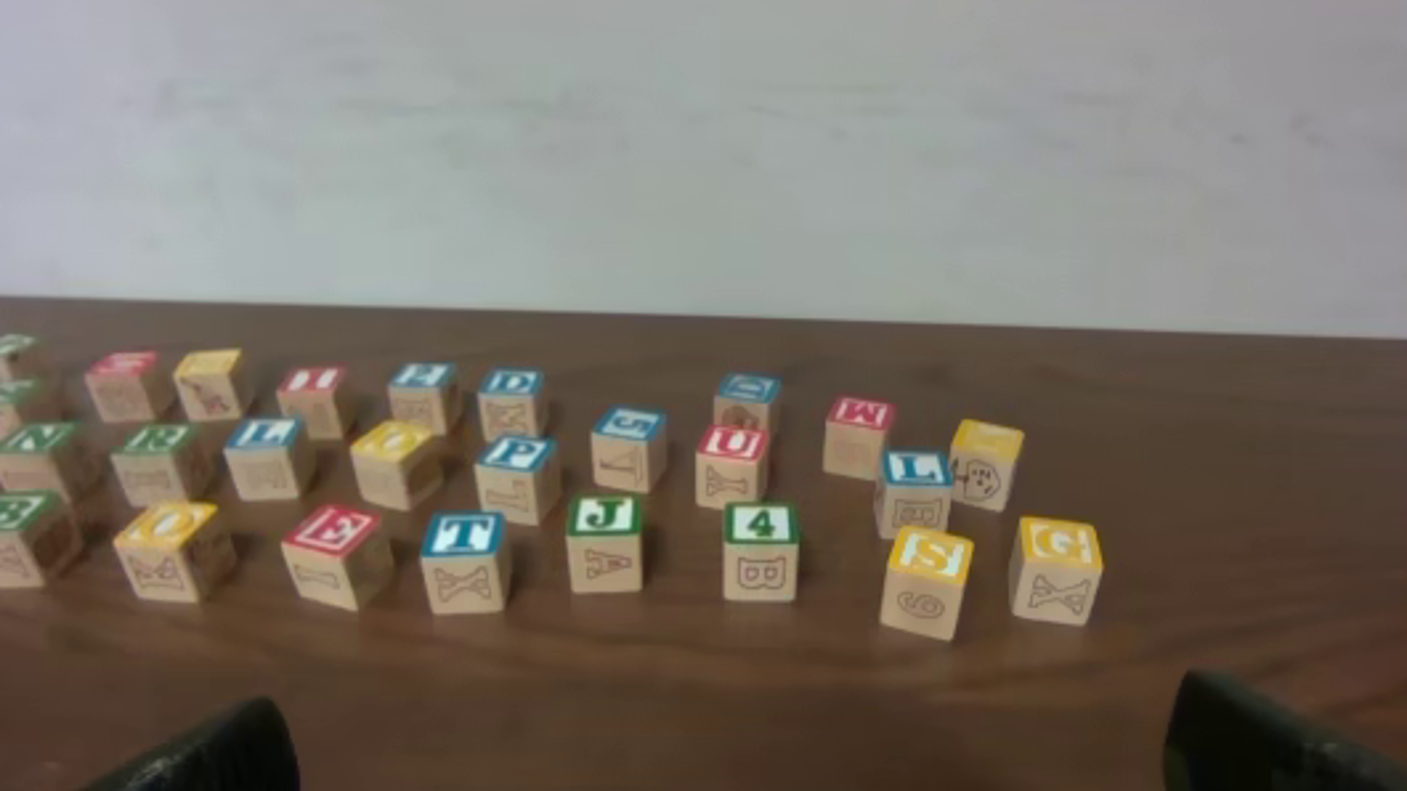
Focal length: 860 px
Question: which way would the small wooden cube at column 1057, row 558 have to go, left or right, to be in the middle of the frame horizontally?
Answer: Left

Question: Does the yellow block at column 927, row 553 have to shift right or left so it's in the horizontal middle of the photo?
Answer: Left

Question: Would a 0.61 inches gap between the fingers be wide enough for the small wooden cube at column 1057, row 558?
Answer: No

